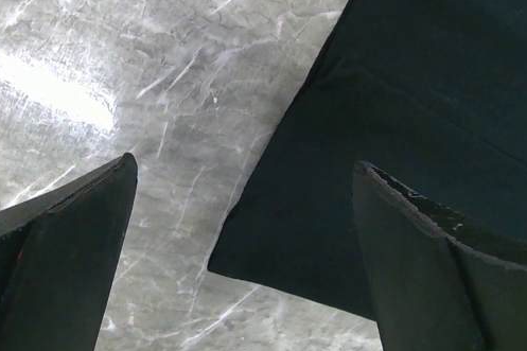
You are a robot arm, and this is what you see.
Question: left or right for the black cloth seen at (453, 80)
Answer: Right.

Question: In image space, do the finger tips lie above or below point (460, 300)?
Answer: Above.

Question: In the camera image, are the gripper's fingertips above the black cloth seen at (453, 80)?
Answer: No.

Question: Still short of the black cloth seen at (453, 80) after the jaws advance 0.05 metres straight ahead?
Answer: Yes.

